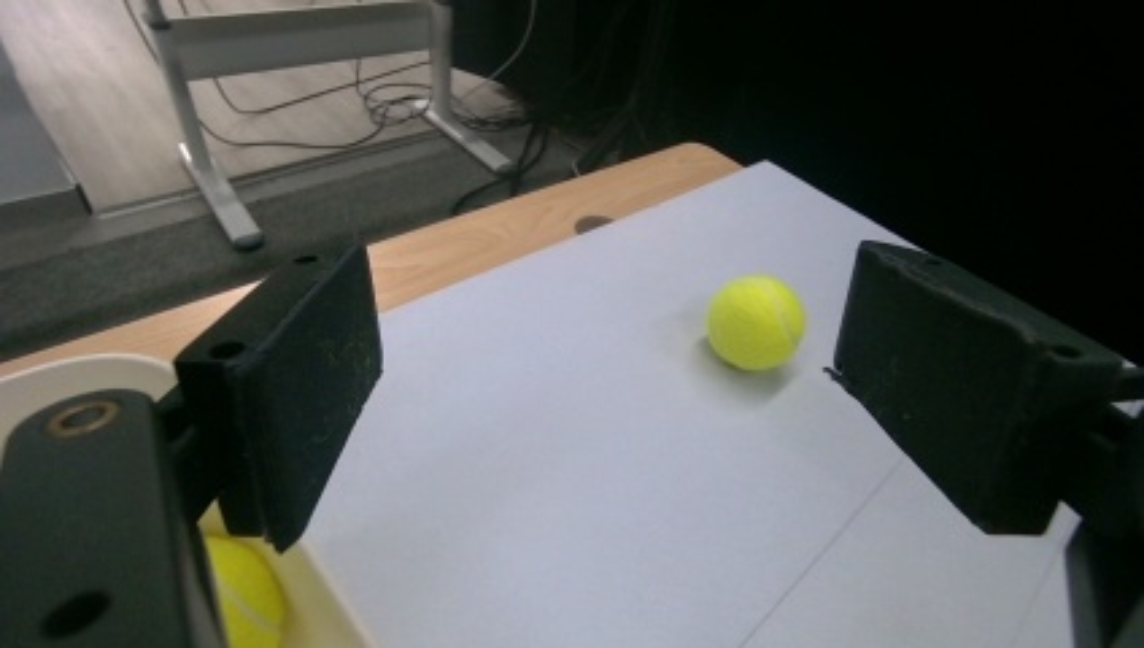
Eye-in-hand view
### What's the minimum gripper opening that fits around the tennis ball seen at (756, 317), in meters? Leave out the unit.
0.064

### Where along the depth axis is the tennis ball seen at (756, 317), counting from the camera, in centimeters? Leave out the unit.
38.6

